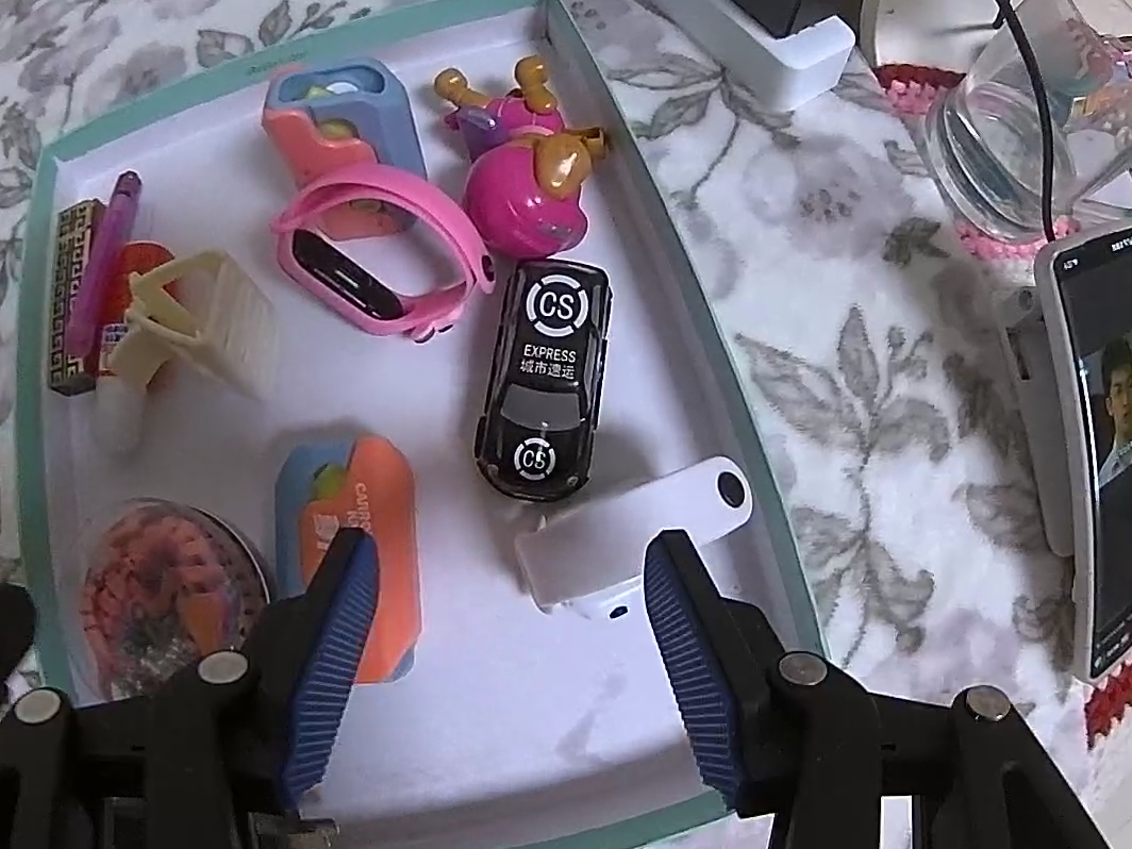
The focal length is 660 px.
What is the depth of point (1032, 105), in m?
0.23
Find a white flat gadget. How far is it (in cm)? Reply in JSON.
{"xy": [622, 537], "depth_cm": 15.1}
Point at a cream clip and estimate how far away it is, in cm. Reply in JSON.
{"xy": [197, 325], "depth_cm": 16.9}
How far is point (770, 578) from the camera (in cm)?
17.4
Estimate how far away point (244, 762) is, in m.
0.06
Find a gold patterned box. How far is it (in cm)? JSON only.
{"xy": [75, 303], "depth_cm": 19.7}
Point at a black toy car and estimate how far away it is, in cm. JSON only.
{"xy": [543, 378], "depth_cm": 18.0}
